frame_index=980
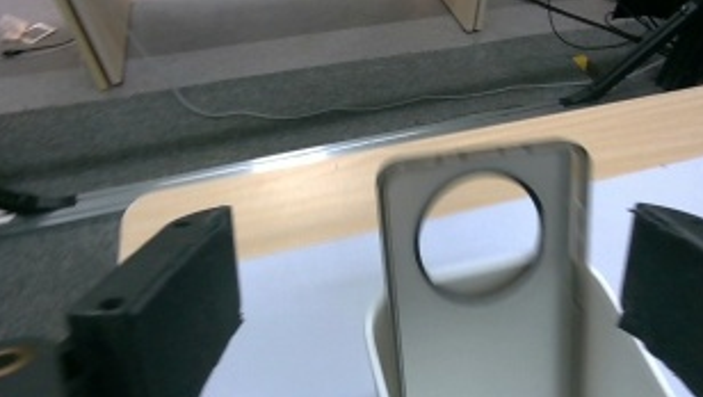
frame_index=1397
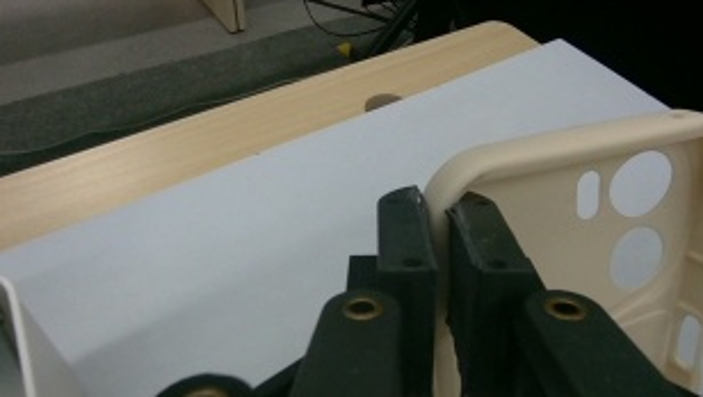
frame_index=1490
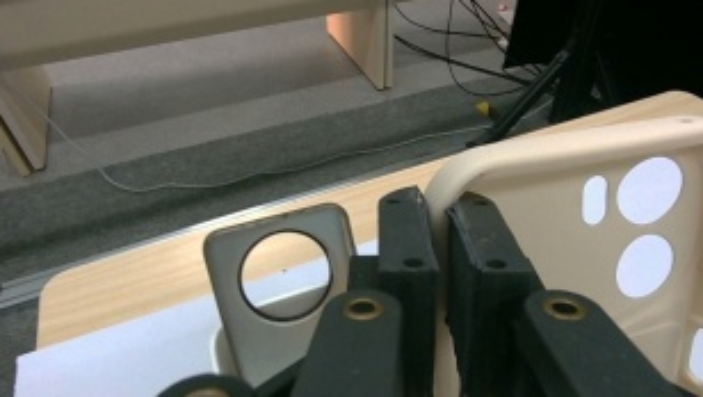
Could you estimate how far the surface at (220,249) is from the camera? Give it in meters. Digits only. 0.27
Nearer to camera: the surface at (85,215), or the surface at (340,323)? surface at (340,323)
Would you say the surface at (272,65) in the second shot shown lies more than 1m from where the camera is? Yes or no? yes
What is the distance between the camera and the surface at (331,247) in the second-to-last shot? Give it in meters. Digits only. 0.36
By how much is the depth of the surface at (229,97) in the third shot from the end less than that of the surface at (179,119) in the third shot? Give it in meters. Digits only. 0.27
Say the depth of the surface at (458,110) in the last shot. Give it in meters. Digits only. 1.76
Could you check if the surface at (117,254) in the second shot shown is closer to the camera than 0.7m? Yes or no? yes
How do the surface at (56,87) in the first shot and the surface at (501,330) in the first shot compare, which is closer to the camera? surface at (501,330) in the first shot
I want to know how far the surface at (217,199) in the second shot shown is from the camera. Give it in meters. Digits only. 0.39
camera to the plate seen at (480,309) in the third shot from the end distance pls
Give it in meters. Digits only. 0.19
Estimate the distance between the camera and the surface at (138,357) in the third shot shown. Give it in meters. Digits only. 0.37
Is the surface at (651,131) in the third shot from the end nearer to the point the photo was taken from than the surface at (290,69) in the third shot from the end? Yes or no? yes
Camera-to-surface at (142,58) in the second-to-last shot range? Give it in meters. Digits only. 1.63
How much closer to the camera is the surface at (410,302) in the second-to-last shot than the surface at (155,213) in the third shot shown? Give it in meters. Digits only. 1.38
